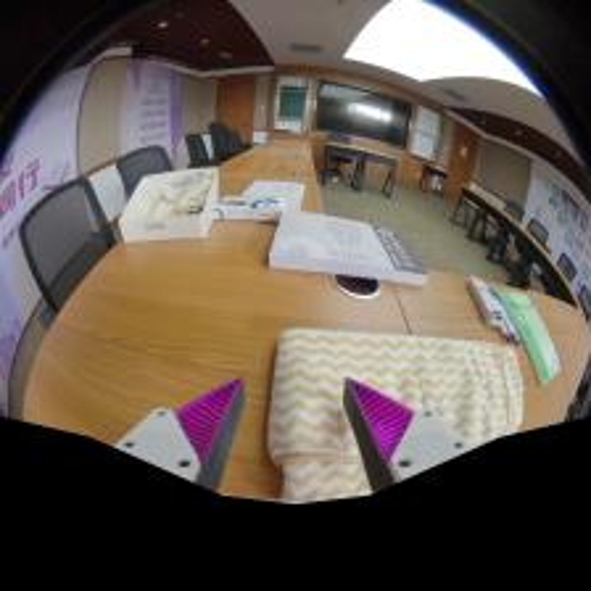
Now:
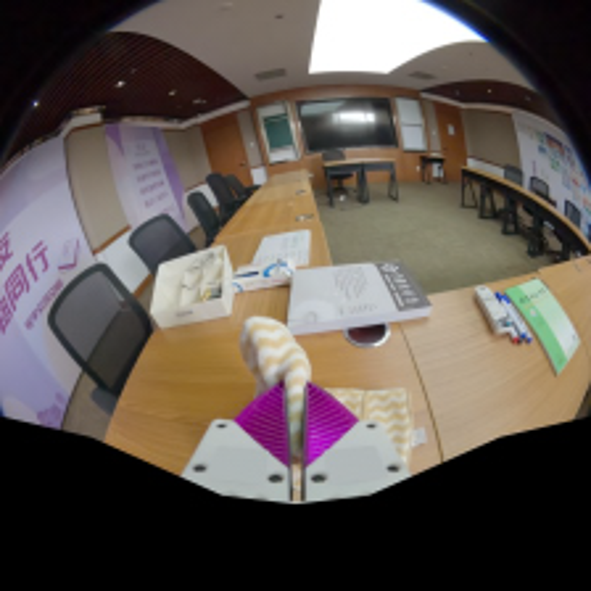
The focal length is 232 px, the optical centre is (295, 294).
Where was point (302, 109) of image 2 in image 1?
[322, 89]
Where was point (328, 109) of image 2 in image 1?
[348, 96]
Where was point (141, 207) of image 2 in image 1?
[137, 141]
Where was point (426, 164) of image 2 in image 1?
[427, 174]
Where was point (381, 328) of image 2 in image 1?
[372, 283]
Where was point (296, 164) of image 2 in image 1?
[300, 137]
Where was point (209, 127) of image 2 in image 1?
[226, 82]
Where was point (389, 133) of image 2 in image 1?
[400, 135]
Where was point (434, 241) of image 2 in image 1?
[416, 243]
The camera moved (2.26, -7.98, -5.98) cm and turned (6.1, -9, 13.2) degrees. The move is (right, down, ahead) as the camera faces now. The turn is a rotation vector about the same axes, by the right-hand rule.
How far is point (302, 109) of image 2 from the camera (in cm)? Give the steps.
Match in image 1: (322, 89)
Lens distortion: too large to triangulate
Depth by eye: about 407.9 cm
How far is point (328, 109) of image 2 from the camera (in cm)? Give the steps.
Match in image 1: (348, 96)
Lens distortion: too large to triangulate
Depth by eye: about 406.4 cm
